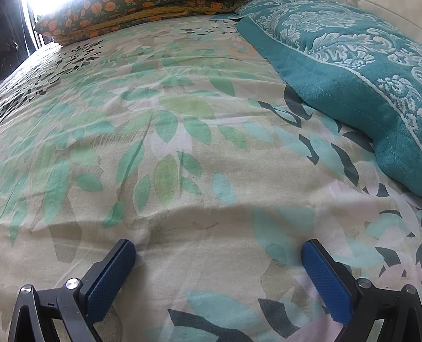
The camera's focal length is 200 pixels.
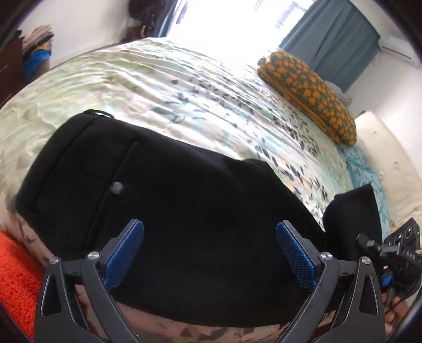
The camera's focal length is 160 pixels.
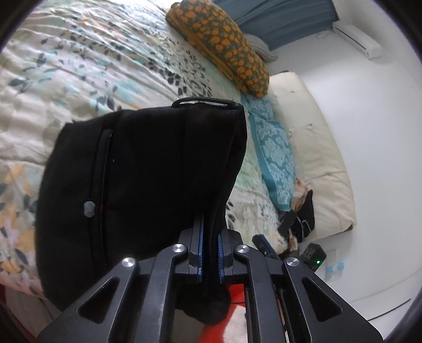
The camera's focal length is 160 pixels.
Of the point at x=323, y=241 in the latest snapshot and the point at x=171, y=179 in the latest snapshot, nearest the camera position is the point at x=171, y=179 in the latest snapshot.
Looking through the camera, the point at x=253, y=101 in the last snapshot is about 1148 mm away.
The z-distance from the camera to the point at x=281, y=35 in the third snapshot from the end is 296 mm.
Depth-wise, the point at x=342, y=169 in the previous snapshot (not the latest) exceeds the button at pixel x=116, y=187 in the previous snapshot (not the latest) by 607 mm.
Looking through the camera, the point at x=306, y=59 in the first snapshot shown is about 210 mm away.
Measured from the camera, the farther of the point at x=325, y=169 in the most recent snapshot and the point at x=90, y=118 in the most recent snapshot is the point at x=325, y=169 in the most recent snapshot.
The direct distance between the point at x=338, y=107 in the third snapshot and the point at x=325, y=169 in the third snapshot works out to 735 mm.
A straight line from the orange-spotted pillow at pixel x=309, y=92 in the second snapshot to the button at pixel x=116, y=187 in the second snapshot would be 1123 mm long.
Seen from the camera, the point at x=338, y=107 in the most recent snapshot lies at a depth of 1079 mm.
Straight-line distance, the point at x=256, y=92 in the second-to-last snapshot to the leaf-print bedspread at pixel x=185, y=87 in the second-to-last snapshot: 412 mm.
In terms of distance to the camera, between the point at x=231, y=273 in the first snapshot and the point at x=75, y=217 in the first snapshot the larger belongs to the point at x=75, y=217 in the first snapshot.
